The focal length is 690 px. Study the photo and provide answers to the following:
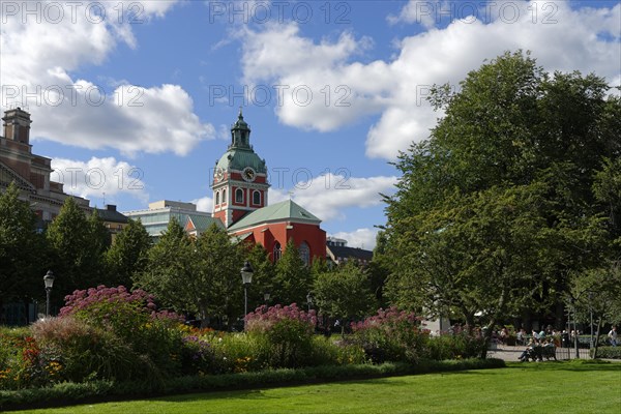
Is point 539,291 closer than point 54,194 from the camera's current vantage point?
Yes

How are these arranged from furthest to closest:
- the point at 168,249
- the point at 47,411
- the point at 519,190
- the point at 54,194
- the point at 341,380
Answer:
the point at 54,194 > the point at 168,249 > the point at 519,190 > the point at 341,380 > the point at 47,411

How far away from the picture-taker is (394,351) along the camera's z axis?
22.1 m

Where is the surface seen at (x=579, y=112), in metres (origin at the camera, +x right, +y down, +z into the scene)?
(13.53, -4.77, 34.56)

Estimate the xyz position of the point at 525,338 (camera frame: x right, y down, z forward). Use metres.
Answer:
(13.51, 8.30, 43.16)

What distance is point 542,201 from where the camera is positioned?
29.4 m

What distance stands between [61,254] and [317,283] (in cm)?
2425

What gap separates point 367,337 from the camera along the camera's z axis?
72.7ft

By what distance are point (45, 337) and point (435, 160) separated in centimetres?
2555

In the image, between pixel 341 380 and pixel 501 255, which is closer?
pixel 341 380

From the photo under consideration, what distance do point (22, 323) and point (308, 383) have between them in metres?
49.0

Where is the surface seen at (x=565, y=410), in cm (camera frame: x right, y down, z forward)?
(478, 381, 1286)

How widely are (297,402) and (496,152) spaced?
78.3 feet

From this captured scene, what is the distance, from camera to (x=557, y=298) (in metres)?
29.8

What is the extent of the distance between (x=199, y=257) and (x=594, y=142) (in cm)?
2310

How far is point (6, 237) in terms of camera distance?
145 ft

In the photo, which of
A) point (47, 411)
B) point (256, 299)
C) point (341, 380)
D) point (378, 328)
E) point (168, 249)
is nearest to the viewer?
point (47, 411)

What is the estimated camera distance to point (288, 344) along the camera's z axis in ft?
62.4

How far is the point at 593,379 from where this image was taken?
781 inches

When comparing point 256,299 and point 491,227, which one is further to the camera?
point 256,299

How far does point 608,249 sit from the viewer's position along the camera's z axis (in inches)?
1199

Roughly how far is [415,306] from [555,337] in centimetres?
1590

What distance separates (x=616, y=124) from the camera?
34.2 meters
